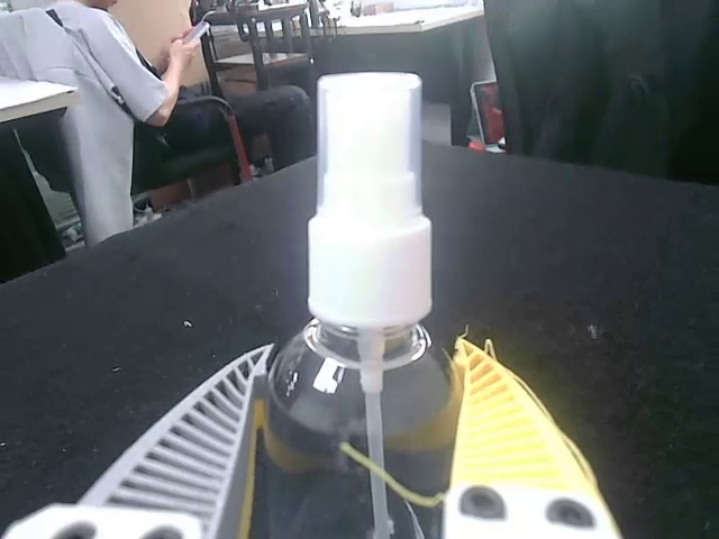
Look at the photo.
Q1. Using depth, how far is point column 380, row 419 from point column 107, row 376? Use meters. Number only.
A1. 0.212

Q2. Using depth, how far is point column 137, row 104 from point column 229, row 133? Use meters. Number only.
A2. 0.511

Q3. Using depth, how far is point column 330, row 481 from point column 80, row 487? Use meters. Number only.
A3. 0.155

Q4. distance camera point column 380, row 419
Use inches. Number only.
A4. 3.9

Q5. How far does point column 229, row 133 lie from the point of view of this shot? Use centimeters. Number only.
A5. 224.7

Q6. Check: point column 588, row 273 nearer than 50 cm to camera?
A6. yes

